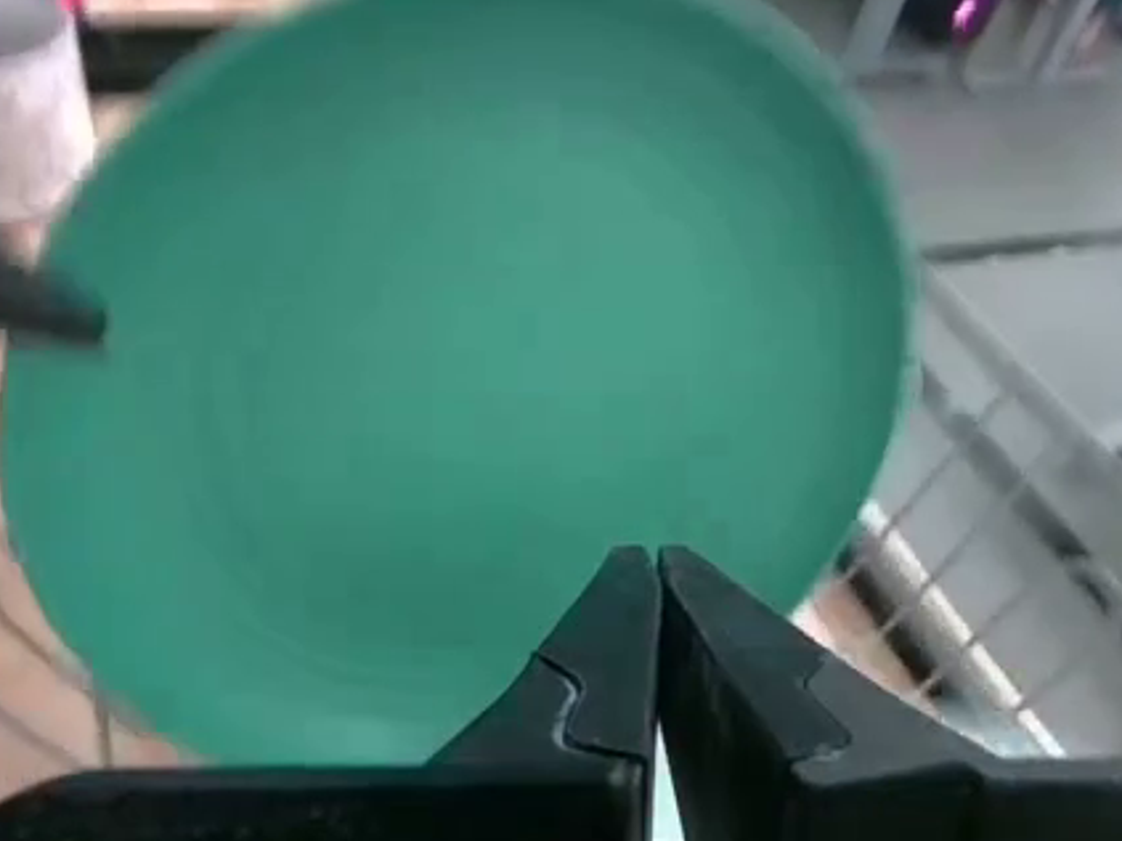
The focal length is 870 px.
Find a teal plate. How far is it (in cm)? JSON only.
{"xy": [473, 367], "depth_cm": 23.3}
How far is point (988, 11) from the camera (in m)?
3.122
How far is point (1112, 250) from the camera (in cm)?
242.3
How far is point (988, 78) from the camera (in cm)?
308.2
